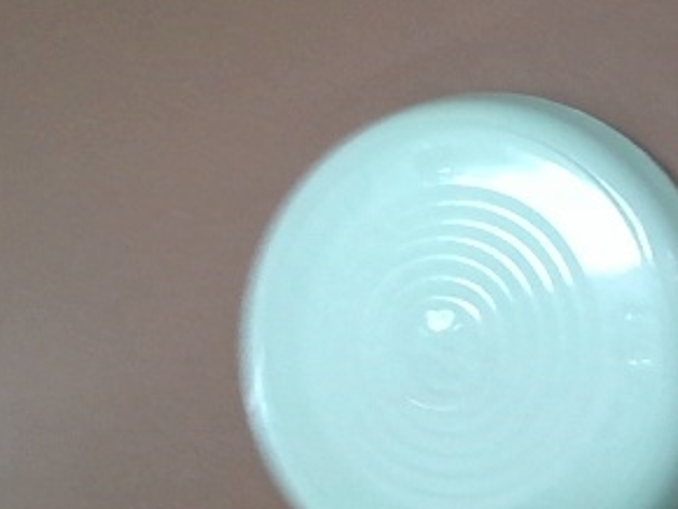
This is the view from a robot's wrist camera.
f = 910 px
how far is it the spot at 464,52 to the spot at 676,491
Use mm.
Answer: 169 mm
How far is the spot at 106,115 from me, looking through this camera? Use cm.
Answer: 41 cm
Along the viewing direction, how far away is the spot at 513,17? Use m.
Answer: 0.32 m
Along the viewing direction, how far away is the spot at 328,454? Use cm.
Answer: 33 cm
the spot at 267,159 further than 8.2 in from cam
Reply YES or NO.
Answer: YES
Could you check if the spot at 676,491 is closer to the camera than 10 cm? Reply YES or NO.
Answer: NO
